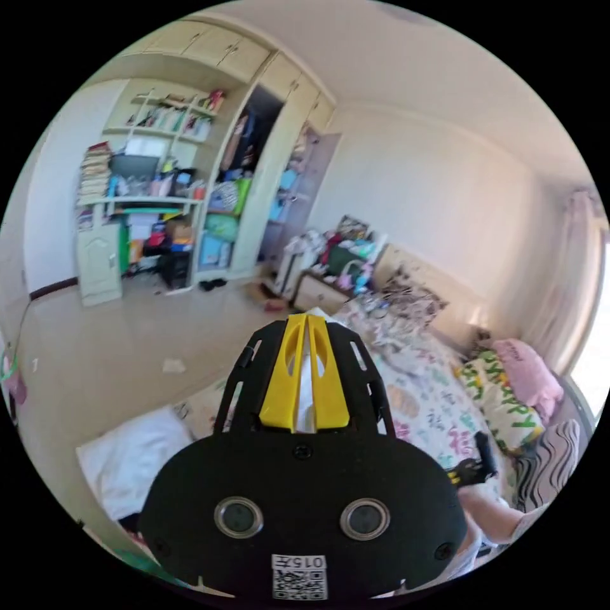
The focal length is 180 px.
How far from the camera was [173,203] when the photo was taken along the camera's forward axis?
141.5 centimetres

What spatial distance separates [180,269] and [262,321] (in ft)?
3.793

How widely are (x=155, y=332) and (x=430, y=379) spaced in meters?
2.269

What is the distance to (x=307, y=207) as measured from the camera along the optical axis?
2579 mm

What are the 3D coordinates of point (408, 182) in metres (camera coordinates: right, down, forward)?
(1.338, -1.682, 1.762)

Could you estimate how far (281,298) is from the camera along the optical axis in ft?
7.214

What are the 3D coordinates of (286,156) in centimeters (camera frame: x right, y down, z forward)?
(-28.4, -211.2, 190.0)

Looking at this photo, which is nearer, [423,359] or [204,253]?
[423,359]

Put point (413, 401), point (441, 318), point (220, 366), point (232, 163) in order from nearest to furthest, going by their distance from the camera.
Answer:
point (413, 401)
point (220, 366)
point (232, 163)
point (441, 318)

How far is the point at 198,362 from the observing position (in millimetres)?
1193

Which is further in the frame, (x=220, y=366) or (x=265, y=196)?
(x=265, y=196)

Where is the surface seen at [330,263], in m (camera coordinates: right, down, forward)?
(0.298, -0.585, 2.167)

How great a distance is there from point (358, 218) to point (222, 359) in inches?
94.25

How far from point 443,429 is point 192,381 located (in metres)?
1.588

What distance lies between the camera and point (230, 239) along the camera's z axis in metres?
2.149

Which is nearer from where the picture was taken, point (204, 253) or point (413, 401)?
point (413, 401)

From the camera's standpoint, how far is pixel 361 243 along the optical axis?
204.7cm

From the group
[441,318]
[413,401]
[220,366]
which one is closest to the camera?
[413,401]

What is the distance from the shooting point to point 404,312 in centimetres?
177.0

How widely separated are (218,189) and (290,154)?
3.822ft

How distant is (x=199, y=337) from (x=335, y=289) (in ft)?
4.811

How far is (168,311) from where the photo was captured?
4.937ft

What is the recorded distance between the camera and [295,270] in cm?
221.0
